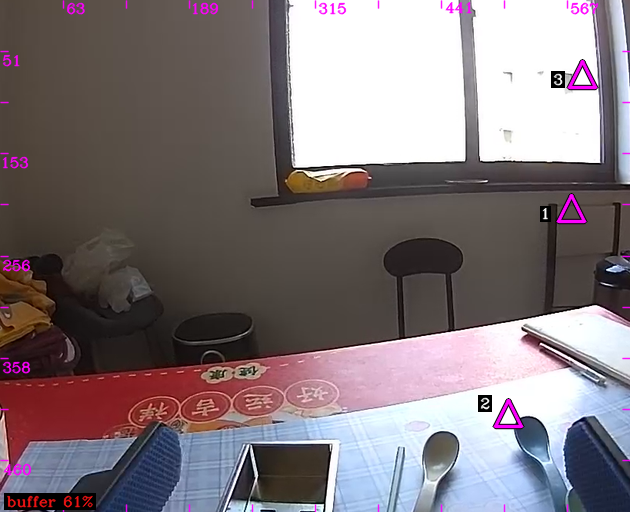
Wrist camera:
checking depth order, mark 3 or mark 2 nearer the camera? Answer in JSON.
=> {"estimate": "mark 2"}
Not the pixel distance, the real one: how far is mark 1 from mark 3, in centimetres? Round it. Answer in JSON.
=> {"estimate_cm": 63}
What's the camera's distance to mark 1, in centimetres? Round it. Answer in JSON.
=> {"estimate_cm": 158}
